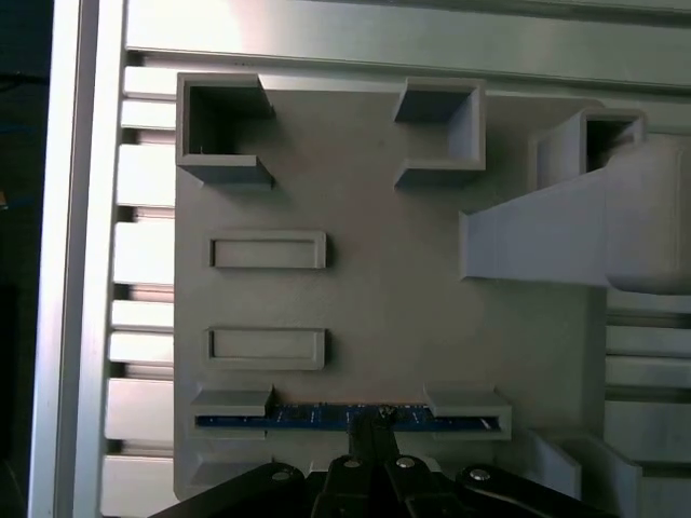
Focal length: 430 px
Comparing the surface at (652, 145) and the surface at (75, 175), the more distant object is the surface at (75, 175).
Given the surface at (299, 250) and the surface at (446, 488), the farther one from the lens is the surface at (299, 250).
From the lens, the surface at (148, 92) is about 21.6 centimetres away.
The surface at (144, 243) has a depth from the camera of 21.6 centimetres.
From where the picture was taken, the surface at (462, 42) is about 21.9 centimetres away.
